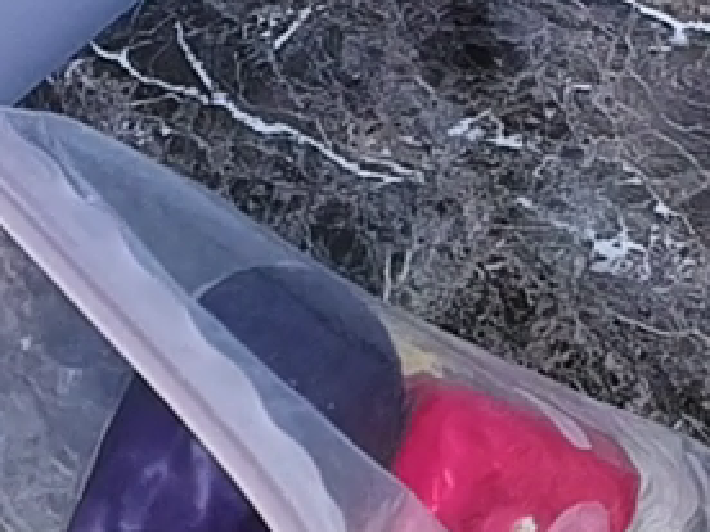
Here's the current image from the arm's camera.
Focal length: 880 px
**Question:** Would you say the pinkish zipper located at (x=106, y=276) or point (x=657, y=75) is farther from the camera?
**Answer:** point (x=657, y=75)

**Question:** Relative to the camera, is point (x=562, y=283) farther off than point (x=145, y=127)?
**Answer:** no

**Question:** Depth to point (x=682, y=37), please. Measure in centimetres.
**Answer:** 48.2 cm

